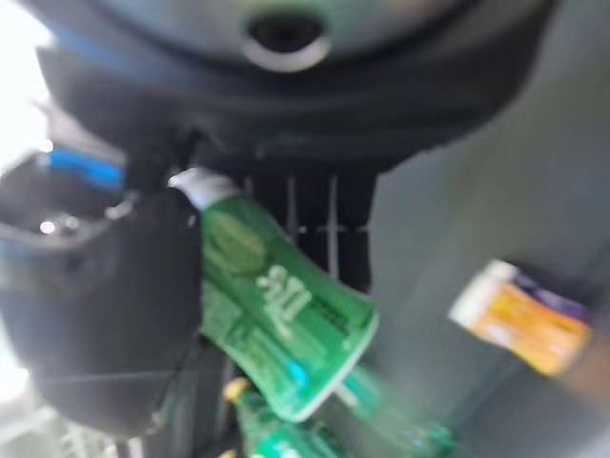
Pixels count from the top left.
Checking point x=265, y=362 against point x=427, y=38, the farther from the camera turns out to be point x=265, y=362.
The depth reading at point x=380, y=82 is 5.3 cm.
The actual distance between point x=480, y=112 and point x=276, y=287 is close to 6.1 cm.
